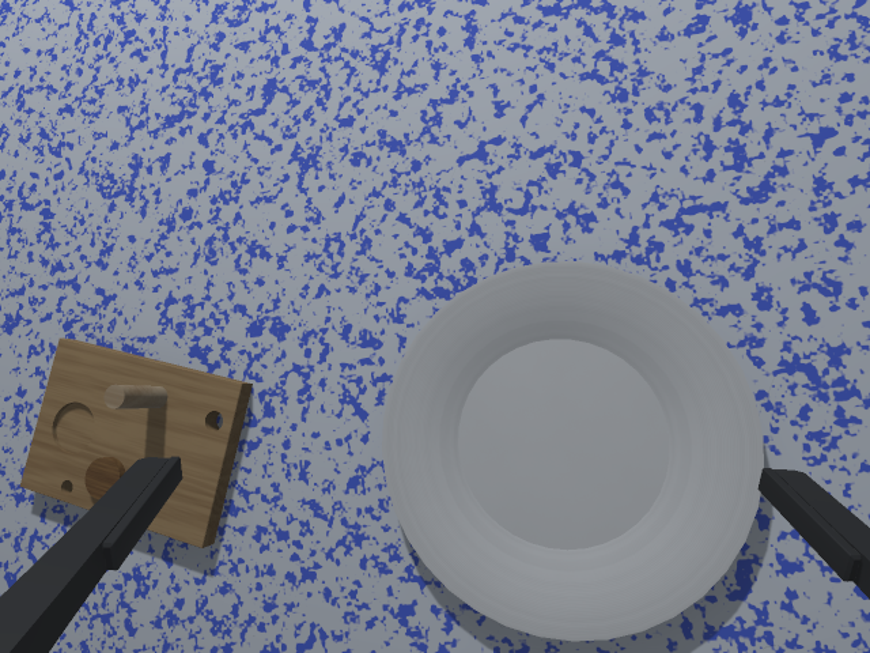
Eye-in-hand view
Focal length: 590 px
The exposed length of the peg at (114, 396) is 4.3 cm.
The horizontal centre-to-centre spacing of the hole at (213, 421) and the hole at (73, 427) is 12.2 cm.
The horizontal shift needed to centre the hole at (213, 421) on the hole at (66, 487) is 13.3 cm.
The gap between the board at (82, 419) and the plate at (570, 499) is 11.0 cm.
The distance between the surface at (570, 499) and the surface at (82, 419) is 37.0 cm.
